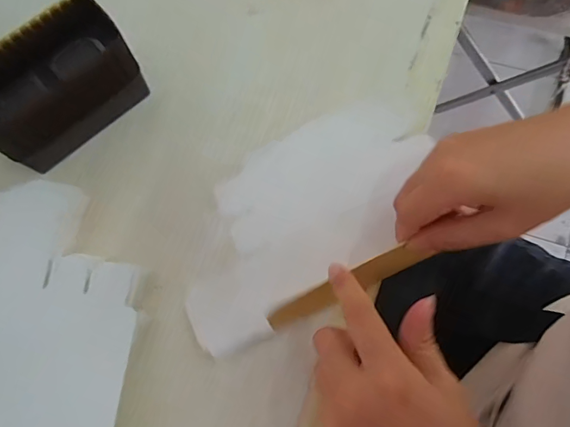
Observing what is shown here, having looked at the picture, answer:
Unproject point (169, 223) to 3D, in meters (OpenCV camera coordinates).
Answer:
(-0.084, 0.008, 0.289)

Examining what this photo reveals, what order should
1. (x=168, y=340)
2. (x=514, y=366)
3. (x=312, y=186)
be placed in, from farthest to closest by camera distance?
(x=514, y=366), (x=312, y=186), (x=168, y=340)

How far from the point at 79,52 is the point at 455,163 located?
267 millimetres

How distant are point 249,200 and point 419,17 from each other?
20.0cm

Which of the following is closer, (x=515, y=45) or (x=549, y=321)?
(x=549, y=321)

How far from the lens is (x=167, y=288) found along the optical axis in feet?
0.901

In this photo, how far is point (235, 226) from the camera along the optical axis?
284 millimetres

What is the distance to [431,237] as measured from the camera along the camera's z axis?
0.237m

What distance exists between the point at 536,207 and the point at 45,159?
12.57 inches

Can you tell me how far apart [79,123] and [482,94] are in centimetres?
81.4

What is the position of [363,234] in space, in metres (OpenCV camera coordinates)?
(0.053, 0.015, 0.278)

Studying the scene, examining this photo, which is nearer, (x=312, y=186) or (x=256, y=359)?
(x=256, y=359)

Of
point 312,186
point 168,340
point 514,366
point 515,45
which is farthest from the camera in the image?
point 515,45

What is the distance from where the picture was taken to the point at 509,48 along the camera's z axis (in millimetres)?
1104

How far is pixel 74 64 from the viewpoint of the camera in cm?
29.6

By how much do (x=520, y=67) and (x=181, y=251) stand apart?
3.867ft

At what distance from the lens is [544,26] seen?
2.326 ft

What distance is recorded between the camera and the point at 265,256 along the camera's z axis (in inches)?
10.86

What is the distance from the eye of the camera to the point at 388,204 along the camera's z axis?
28.1 cm

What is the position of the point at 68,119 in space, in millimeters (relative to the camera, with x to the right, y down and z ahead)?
(-154, -66, 284)

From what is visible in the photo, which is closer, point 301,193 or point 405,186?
point 405,186

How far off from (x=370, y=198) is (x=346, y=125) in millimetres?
59

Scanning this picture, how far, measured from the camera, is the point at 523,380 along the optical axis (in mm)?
321
